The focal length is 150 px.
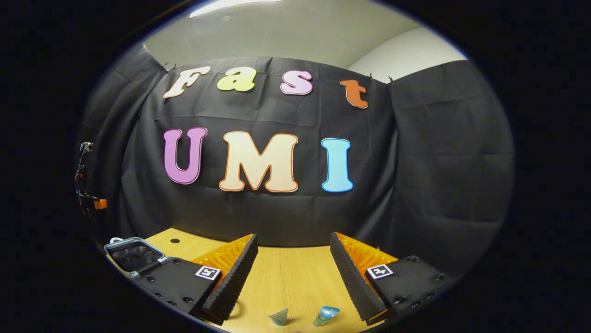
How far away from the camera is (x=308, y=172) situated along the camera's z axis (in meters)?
0.721

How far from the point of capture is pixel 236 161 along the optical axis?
25.56 inches

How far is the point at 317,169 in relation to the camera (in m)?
0.732

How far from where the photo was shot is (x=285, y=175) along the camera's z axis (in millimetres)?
696

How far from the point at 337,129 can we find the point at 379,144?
1.016 ft

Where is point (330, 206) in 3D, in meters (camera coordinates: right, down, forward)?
(0.179, 0.210, 0.721)

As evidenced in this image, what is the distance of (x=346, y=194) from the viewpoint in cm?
74.4

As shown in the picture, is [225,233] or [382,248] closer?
[225,233]

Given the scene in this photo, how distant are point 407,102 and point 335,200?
968mm

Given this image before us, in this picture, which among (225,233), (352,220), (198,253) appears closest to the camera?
(198,253)

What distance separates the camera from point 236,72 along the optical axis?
2.245 ft

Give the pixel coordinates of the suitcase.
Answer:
(131, 251)

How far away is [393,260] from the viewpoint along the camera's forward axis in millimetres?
75

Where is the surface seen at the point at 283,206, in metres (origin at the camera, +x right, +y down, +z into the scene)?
(-0.055, 0.190, 0.684)

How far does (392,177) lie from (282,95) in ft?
2.949

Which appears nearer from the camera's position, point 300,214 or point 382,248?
point 300,214

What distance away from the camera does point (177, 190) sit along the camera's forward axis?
578 mm

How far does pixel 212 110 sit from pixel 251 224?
0.701 metres
